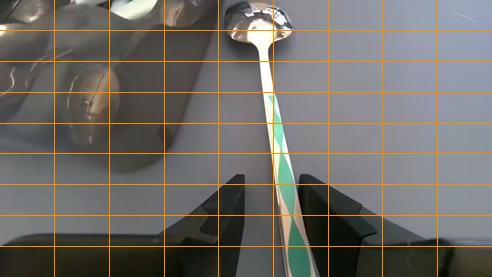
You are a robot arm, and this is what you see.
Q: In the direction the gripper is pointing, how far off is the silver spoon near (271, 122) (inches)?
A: 0.3 inches
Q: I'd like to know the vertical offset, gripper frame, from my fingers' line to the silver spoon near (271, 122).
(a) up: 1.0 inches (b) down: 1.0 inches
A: (a)
